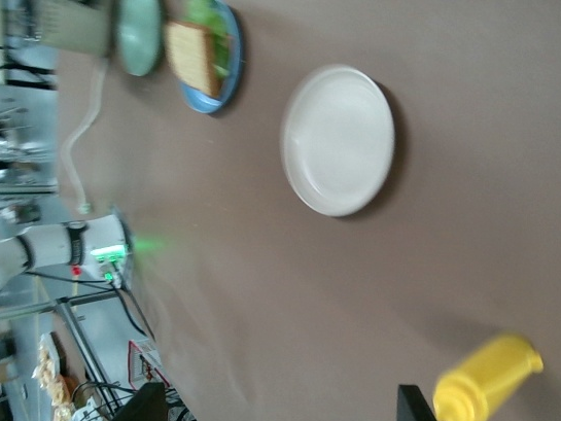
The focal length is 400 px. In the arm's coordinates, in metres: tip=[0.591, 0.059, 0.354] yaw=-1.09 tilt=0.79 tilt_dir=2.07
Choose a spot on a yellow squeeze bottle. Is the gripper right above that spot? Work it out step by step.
Yellow squeeze bottle: pixel (475, 388)
Where the gripper would land: (538, 272)
Error right in the image ≈ -0.006 m
Error up in the image ≈ -0.078 m
Image right, in the arm's axes = (cos(yaw), sin(yaw)) = (cos(-1.09), sin(-1.09)) = (0.462, -0.887)
Image up, in the arm's axes = (-sin(yaw), cos(yaw)) = (0.887, 0.462)
Move = error right × image right + error up × image up = -0.006 × (0.462, -0.887) + (-0.078) × (0.887, 0.462) = (-0.072, -0.031) m
Target = tip + move = (0.591, 0.059) + (-0.072, -0.031) = (0.519, 0.028) m
Length of the move = √((-0.072)² + (-0.031)²) = 0.078 m
Lined up (within 0.02 m)? 0.078 ≥ 0.02, so no
